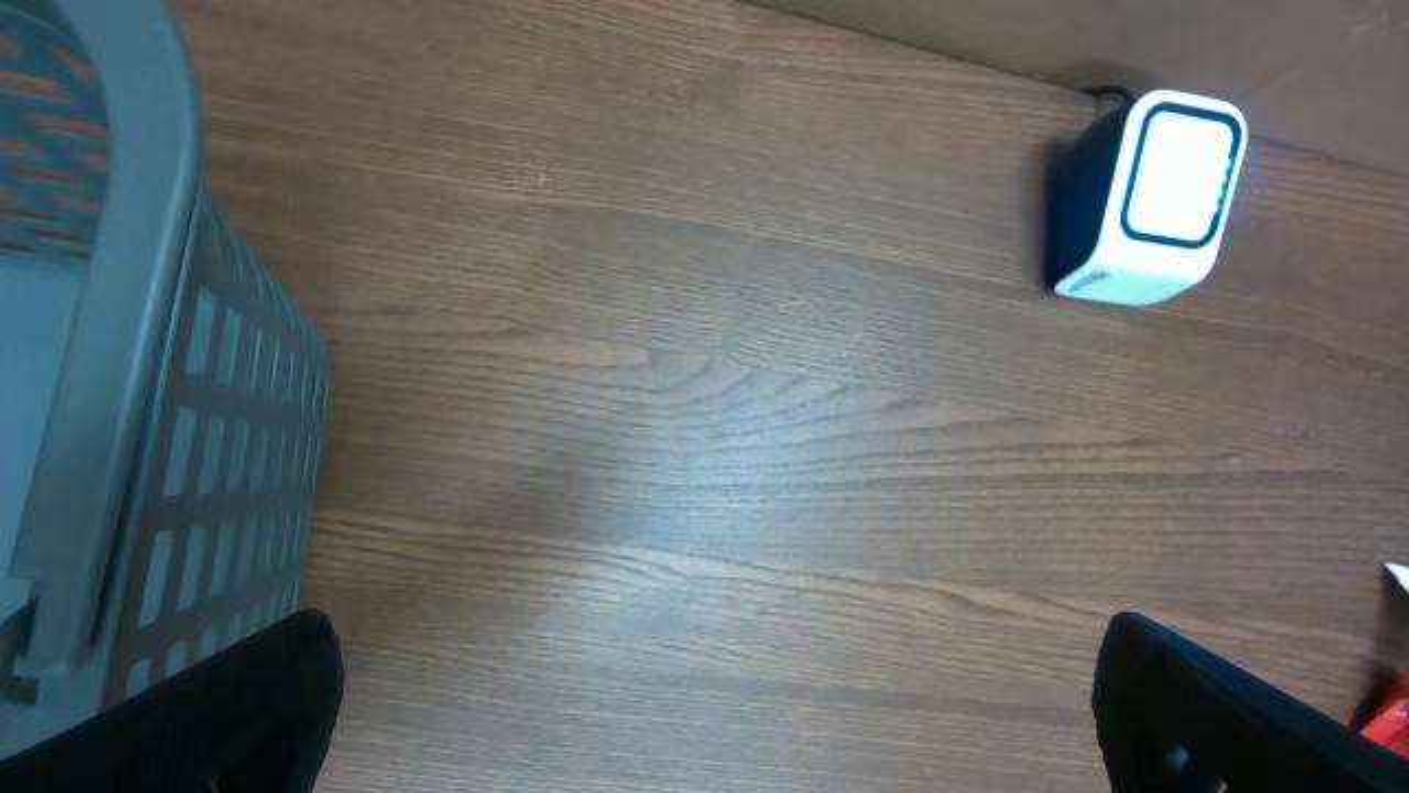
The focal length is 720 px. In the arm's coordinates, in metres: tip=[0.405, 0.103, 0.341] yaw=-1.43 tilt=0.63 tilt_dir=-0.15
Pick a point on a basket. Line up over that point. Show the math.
Basket: at (133, 441)
Going straight down, the gripper lands at: (585, 531)
Error right in the image: about -0.105 m
Error up in the image: about 0.030 m
Image right, in the arm's axes = (cos(yaw), sin(yaw)) = (cos(-1.43), sin(-1.43)) = (0.140, -0.990)
Image up, in the arm's axes = (-sin(yaw), cos(yaw)) = (0.990, 0.140)
Move = error right * image right + error up * image up = -0.105 * (0.140, -0.990) + 0.030 * (0.990, 0.140) = (0.015, 0.108) m
New position = tip + move = (0.405, 0.103) + (0.015, 0.108) = (0.420, 0.211) m
Length of the move = sqrt(0.015^2 + 0.108^2) = 0.109 m
Already lined up (within 0.02 m)? 0.109 >= 0.02, so no
